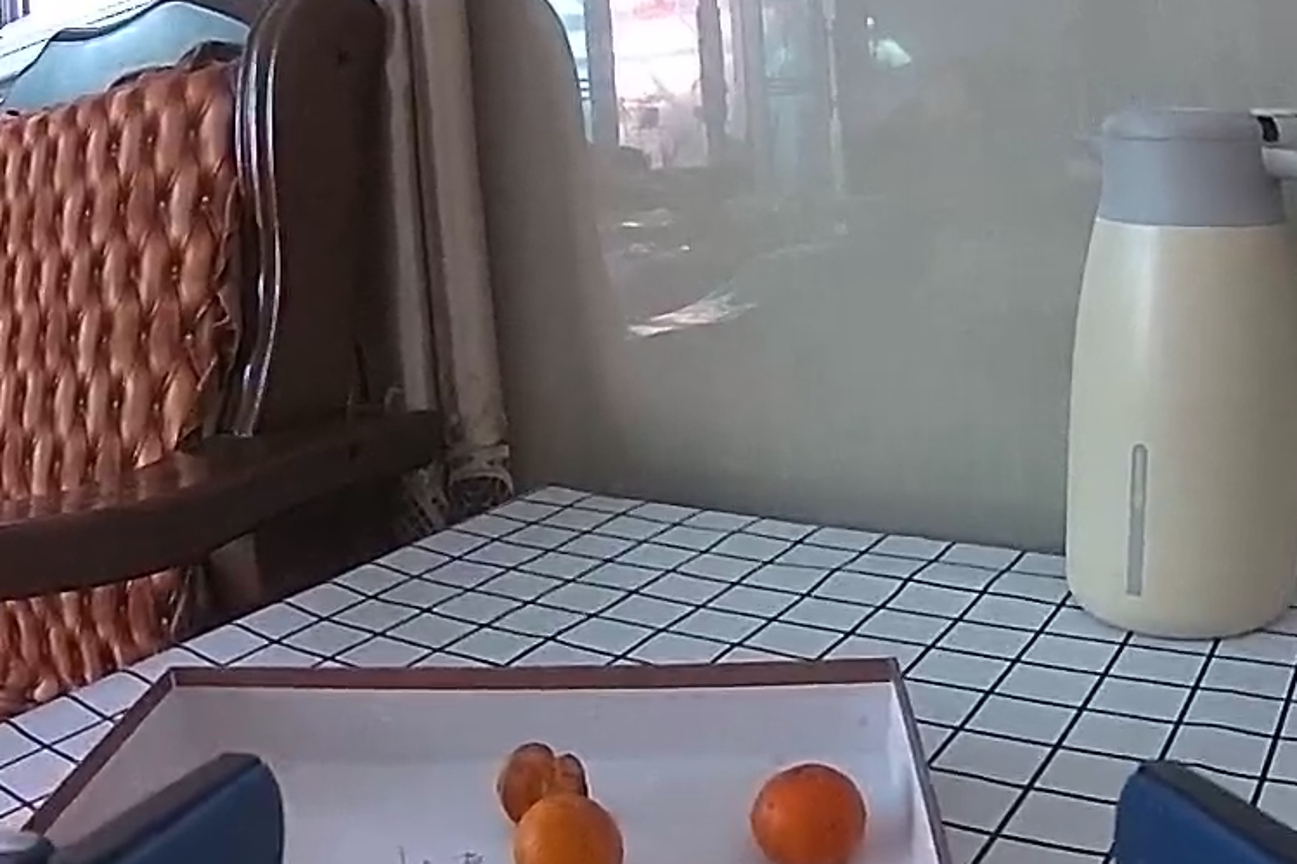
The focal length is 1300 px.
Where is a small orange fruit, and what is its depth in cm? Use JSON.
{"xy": [565, 847], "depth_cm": 45.2}
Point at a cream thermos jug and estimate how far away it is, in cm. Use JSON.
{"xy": [1190, 355], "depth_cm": 62.1}
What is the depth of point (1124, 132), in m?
0.63
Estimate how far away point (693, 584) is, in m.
0.78
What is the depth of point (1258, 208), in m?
0.60
